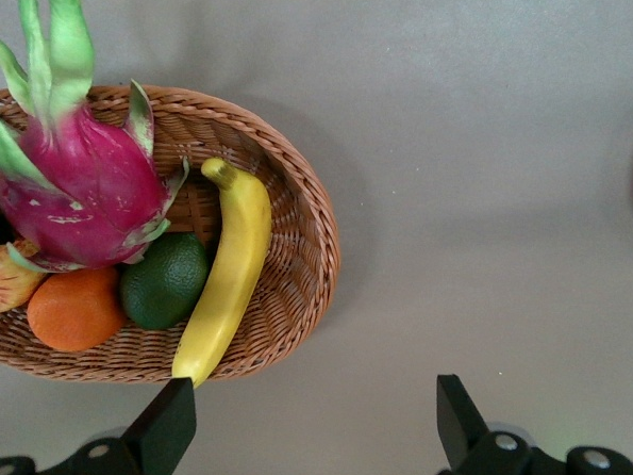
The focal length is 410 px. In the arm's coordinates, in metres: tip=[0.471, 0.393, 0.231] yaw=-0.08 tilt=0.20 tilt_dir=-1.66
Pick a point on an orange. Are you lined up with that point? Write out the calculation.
Orange: at (75, 311)
Going straight down, the gripper lands at: (326, 246)
Gap right in the image ≈ -0.196 m
Gap up in the image ≈ -0.046 m
Image right, in the arm's axes = (cos(yaw), sin(yaw)) = (cos(-0.08), sin(-0.08)) = (0.997, -0.080)
Image up, in the arm's axes = (-sin(yaw), cos(yaw)) = (0.080, 0.997)
Move = gap right × image right + gap up × image up = -0.196 × (0.997, -0.080) + (-0.046) × (0.080, 0.997) = (-0.199, -0.030) m
New position = tip + move = (0.471, 0.393) + (-0.199, -0.030) = (0.272, 0.363) m
Length of the move = √((-0.199)² + (-0.030)²) = 0.201 m
Lined up (within 0.02 m)? 0.201 ≥ 0.02, so no
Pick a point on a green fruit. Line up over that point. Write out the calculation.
Green fruit: at (162, 287)
Going straight down, the gripper lands at: (326, 246)
Gap right in the image ≈ -0.132 m
Gap up in the image ≈ -0.033 m
Image right, in the arm's axes = (cos(yaw), sin(yaw)) = (cos(-0.08), sin(-0.08)) = (0.997, -0.080)
Image up, in the arm's axes = (-sin(yaw), cos(yaw)) = (0.080, 0.997)
Move = gap right × image right + gap up × image up = -0.132 × (0.997, -0.080) + (-0.033) × (0.080, 0.997) = (-0.134, -0.022) m
New position = tip + move = (0.471, 0.393) + (-0.134, -0.022) = (0.337, 0.371) m
Length of the move = √((-0.134)² + (-0.022)²) = 0.136 m
Lined up to begin with (within 0.02 m)? 0.136 ≥ 0.02, so no
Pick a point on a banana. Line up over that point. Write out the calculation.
Banana: at (214, 322)
Going straight down, the gripper lands at: (326, 246)
Gap right in the image ≈ -0.092 m
Gap up in the image ≈ -0.064 m
Image right, in the arm's axes = (cos(yaw), sin(yaw)) = (cos(-0.08), sin(-0.08)) = (0.997, -0.080)
Image up, in the arm's axes = (-sin(yaw), cos(yaw)) = (0.080, 0.997)
Move = gap right × image right + gap up × image up = -0.092 × (0.997, -0.080) + (-0.064) × (0.080, 0.997) = (-0.097, -0.056) m
New position = tip + move = (0.471, 0.393) + (-0.097, -0.056) = (0.374, 0.337) m
Length of the move = √((-0.097)² + (-0.056)²) = 0.112 m
Lined up to begin with (within 0.02 m)? 0.112 ≥ 0.02, so no
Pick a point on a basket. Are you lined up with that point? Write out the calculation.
Basket: at (202, 127)
Going straight down, the gripper lands at: (326, 246)
Gap right in the image ≈ -0.094 m
Gap up in the image ≈ 0.088 m
Image right, in the arm's axes = (cos(yaw), sin(yaw)) = (cos(-0.08), sin(-0.08)) = (0.997, -0.080)
Image up, in the arm's axes = (-sin(yaw), cos(yaw)) = (0.080, 0.997)
Move = gap right × image right + gap up × image up = -0.094 × (0.997, -0.080) + 0.088 × (0.080, 0.997) = (-0.087, 0.095) m
New position = tip + move = (0.471, 0.393) + (-0.087, 0.095) = (0.384, 0.488) m
Length of the move = √((-0.087)² + 0.095²) = 0.129 m
Lined up (within 0.02 m)? 0.129 ≥ 0.02, so no
